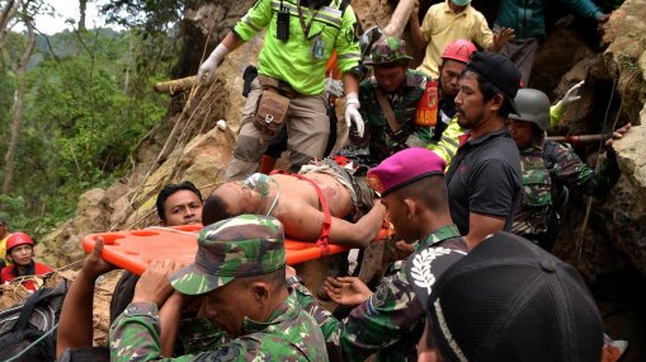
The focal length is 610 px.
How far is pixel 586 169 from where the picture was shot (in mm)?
4653

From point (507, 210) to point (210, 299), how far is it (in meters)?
1.79

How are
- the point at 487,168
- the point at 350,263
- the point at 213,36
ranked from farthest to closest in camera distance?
1. the point at 213,36
2. the point at 350,263
3. the point at 487,168

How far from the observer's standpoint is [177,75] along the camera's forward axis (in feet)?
40.3

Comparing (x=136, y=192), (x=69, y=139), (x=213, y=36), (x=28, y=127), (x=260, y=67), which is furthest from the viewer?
(x=28, y=127)

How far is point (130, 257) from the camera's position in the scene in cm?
262

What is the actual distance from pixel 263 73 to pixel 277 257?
133 inches

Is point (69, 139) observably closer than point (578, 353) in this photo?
No

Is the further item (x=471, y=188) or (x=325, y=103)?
(x=325, y=103)

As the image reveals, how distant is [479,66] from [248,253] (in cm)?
204

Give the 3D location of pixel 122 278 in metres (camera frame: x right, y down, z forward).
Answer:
(-0.96, 0.47, 2.94)

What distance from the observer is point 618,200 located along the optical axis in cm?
552

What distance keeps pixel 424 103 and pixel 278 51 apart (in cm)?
129

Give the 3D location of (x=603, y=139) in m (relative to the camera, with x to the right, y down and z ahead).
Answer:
(2.57, -0.38, 5.63)

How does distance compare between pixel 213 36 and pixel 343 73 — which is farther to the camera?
pixel 213 36

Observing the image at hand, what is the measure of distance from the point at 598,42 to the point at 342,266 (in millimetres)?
4911

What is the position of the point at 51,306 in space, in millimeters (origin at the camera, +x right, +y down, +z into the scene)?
(-1440, 666, 3242)

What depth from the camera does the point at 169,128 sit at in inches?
413

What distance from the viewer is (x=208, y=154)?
7230mm

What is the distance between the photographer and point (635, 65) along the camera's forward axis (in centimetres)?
488

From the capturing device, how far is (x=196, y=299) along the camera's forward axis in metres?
2.27

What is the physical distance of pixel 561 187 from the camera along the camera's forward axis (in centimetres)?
475

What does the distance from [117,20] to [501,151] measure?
12325mm
